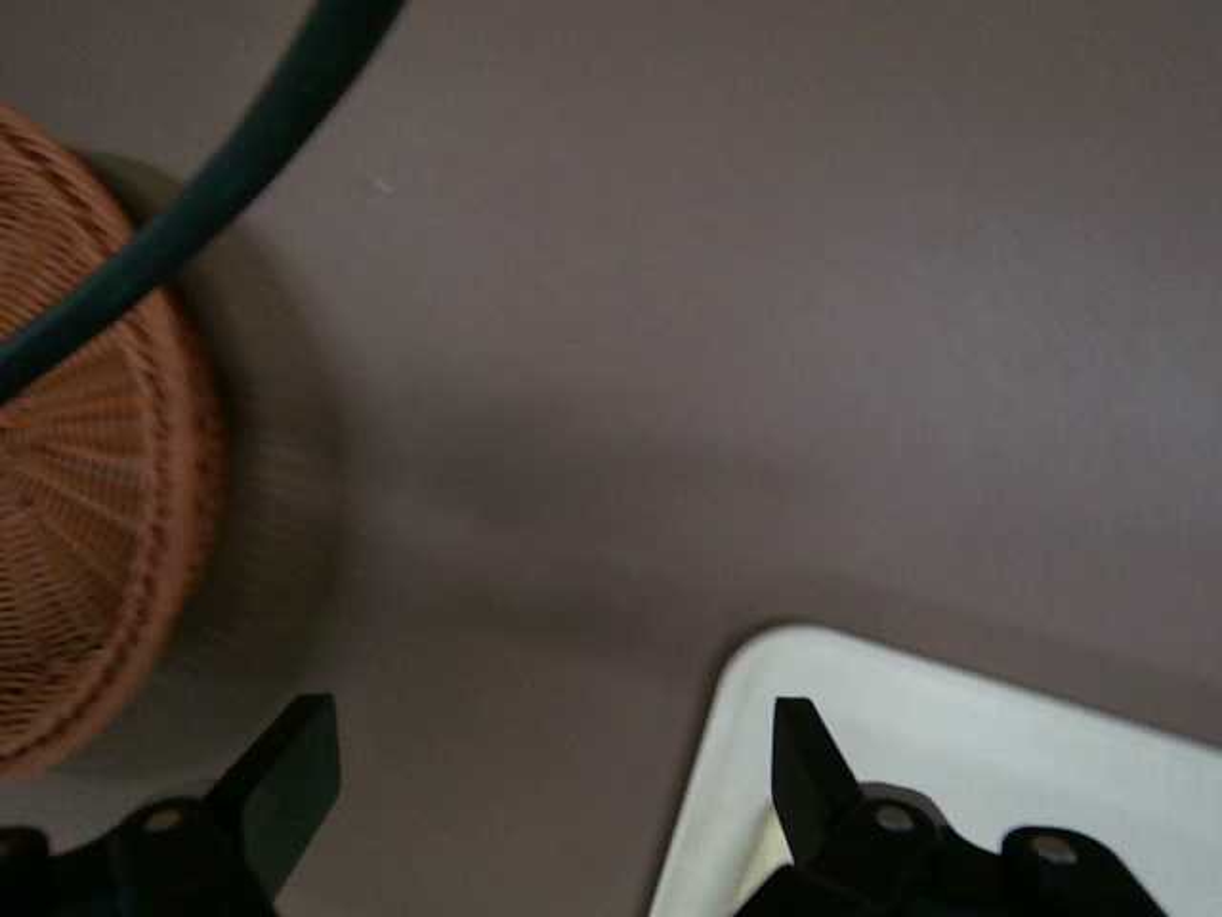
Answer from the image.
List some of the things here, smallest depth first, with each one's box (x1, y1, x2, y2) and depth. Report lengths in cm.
white plastic tray: [651, 627, 1222, 917]; 27.7 cm
brown wicker basket: [0, 107, 223, 779]; 32.5 cm

